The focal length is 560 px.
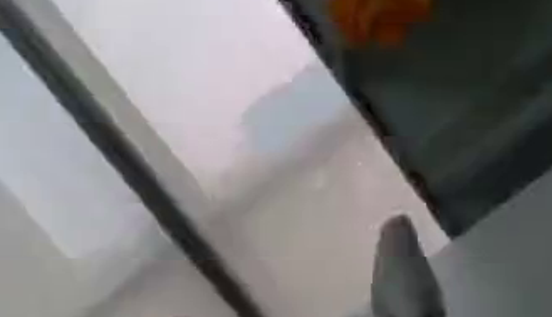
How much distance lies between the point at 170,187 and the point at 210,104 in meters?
0.297

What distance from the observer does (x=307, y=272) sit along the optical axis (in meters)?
1.785

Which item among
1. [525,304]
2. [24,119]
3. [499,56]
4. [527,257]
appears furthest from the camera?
[24,119]

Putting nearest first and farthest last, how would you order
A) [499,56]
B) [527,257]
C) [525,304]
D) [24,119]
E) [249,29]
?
[525,304] < [527,257] < [499,56] < [249,29] < [24,119]

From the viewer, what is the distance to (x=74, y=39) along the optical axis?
1810 mm

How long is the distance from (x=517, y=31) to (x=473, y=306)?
1164mm

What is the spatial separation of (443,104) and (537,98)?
1.166 ft

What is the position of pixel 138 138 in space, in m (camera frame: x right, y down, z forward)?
(-0.415, -0.059, 1.827)

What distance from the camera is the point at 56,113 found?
187.0 cm

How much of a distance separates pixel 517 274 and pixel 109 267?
167.5 centimetres

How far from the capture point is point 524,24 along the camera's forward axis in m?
1.391

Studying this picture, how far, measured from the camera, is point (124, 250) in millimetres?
1897

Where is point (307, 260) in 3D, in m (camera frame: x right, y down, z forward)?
(0.106, 0.330, 1.778)

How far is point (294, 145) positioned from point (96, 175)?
0.644 metres

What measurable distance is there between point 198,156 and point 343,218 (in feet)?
1.602

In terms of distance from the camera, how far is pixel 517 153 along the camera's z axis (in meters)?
1.400

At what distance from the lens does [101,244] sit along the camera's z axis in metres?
1.905

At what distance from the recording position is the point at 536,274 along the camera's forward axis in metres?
0.409

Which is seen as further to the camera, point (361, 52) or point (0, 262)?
point (0, 262)

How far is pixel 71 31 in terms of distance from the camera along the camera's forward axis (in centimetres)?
180.6

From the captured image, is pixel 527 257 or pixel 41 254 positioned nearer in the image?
pixel 527 257

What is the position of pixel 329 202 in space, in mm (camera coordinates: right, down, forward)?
(171, 137, 1729)

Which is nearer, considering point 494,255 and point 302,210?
point 494,255
